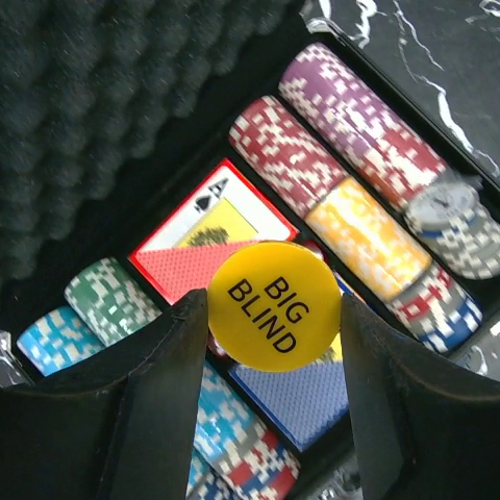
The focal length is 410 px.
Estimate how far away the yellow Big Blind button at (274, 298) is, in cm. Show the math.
True size ≈ 4.7 cm
Edge pixels: (274, 242), (274, 371)
Size in pixels = 371 - 242 = 129 px
Depth = focal length · true size / size in pixels = 410 · 4.7 / 129 = 14.9 cm
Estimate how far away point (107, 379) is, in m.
0.071
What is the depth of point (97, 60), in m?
0.174
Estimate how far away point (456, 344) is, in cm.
22.6
